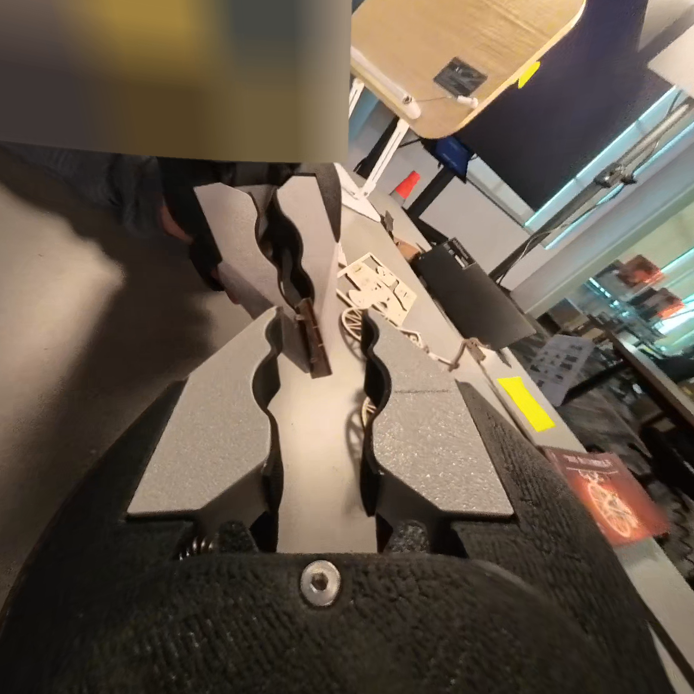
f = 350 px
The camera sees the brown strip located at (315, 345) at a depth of 15.1 centimetres.
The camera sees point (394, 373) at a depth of 9.9 centimetres.
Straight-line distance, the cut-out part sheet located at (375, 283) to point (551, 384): 211.4 centimetres.
